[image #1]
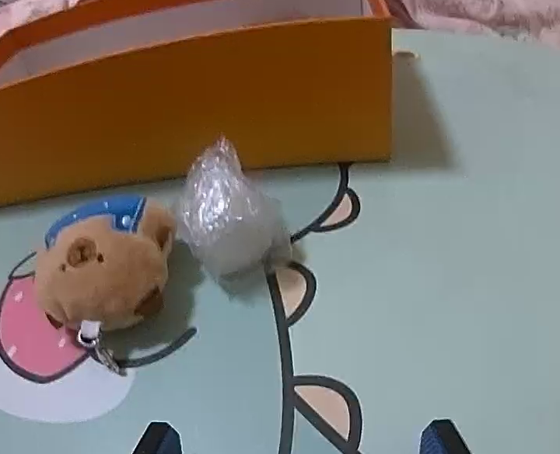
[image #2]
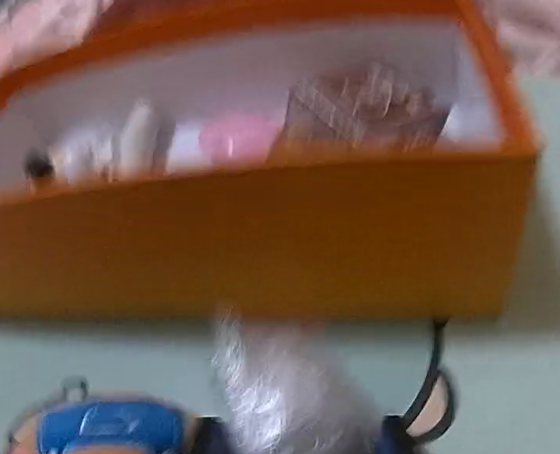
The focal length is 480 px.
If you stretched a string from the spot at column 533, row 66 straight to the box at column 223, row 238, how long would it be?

39.6 cm

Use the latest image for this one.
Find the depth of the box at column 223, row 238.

12.1 cm

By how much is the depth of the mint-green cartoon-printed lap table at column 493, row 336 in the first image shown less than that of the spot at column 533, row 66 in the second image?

25.0 cm

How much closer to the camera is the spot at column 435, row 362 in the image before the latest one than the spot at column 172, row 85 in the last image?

9.9 cm

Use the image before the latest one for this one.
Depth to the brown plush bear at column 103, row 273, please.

14.1 cm

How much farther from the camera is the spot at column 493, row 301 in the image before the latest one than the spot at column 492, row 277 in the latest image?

2.6 cm

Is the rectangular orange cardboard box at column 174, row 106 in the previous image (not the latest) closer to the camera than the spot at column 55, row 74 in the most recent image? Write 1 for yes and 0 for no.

1

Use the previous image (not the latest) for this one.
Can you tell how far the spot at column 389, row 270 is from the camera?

16.1 cm

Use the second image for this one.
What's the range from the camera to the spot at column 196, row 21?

20.6 cm

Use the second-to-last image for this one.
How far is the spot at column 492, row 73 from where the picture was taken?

26.1 cm

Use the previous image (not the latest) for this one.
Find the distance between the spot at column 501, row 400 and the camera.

12.0 cm

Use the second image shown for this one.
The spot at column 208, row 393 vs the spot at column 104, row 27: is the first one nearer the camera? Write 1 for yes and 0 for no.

1

